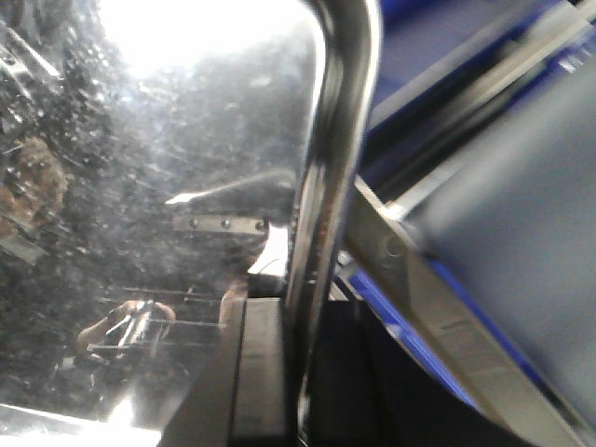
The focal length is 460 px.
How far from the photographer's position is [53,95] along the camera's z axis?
0.390ft

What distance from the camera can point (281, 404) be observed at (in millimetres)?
73

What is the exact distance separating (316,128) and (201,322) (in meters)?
0.06

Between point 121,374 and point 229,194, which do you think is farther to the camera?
point 121,374

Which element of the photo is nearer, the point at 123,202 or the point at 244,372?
the point at 244,372

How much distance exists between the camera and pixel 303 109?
0.10 meters

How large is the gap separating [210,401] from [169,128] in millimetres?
59

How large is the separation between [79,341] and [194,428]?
80 millimetres

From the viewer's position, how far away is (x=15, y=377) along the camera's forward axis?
6.28 inches

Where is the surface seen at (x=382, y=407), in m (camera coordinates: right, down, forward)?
(0.013, 0.030, 0.071)

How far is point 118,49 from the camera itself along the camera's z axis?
0.356 feet

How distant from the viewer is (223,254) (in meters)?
0.11

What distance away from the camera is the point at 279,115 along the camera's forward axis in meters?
0.10

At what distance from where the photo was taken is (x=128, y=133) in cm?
10.8

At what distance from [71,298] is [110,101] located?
55mm

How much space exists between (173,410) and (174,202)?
0.10 m

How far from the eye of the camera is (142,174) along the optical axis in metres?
0.11

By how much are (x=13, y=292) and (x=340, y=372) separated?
0.12 meters

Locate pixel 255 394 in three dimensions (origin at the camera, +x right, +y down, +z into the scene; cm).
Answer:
(-0.7, 3.0, 7.5)

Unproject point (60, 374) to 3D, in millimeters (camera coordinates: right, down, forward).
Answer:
(-75, 53, 147)

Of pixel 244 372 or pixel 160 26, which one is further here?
pixel 160 26
